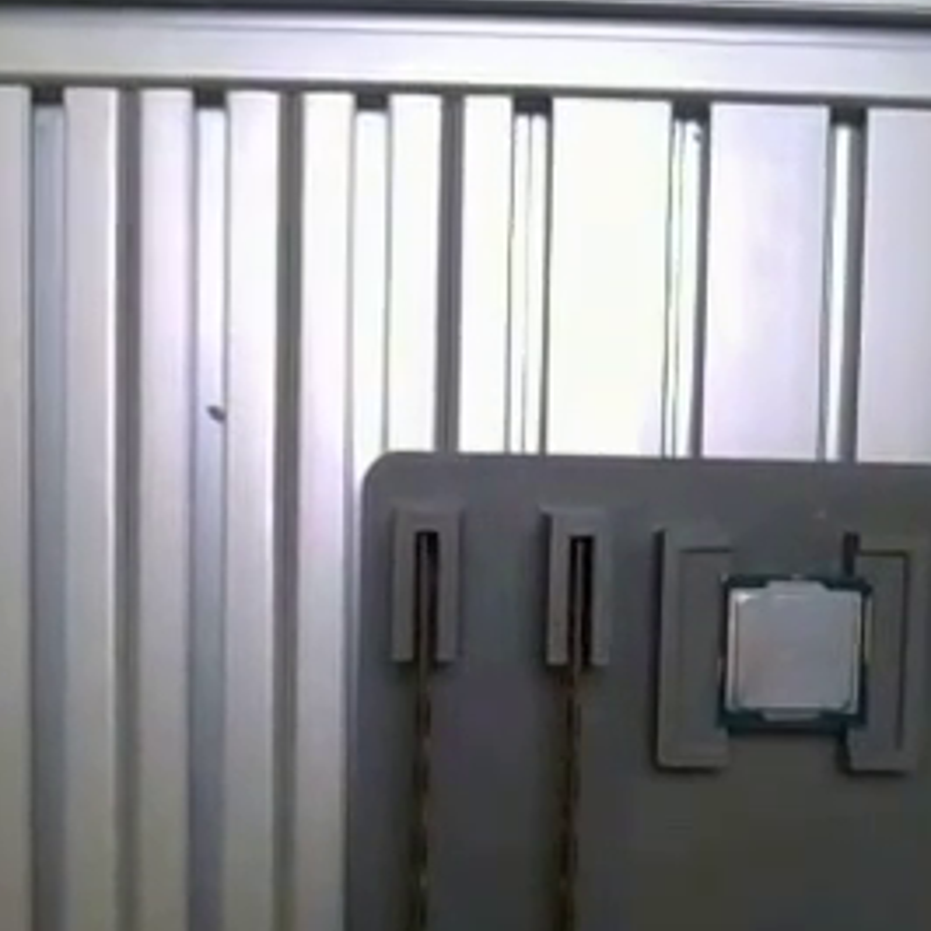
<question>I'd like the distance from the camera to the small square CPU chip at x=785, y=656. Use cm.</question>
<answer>Its depth is about 33.2 cm.</answer>
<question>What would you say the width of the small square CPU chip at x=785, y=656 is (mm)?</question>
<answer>Close to 33 mm.</answer>
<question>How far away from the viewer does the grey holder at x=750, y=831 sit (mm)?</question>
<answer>Roughly 347 mm.</answer>
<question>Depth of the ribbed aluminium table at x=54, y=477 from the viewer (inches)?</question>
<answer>That's 13.6 in.</answer>
